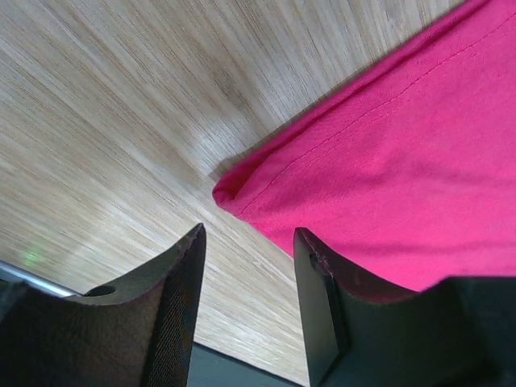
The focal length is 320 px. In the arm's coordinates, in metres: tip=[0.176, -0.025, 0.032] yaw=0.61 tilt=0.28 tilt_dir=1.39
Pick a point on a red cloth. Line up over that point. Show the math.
Red cloth: pixel (398, 169)
Spot straight below the gripper: (244, 206)
Offset right in the image ≈ 0.086 m
Offset up in the image ≈ 0.012 m
Image right, in the arm's axes = (cos(yaw), sin(yaw)) = (cos(0.61), sin(0.61)) = (0.820, 0.573)
Image up, in the arm's axes = (-sin(yaw), cos(yaw)) = (-0.573, 0.820)
Move = offset right · image right + offset up · image up = 0.086 · (0.820, 0.573) + 0.012 · (-0.573, 0.820) = (0.064, 0.059) m
Target = tip + move = (0.176, -0.025) + (0.064, 0.059) = (0.240, 0.034) m
Length of the move = √(0.064² + 0.059²) = 0.087 m
Lined up before moving (within 0.02 m)? 0.087 ≥ 0.02, so no
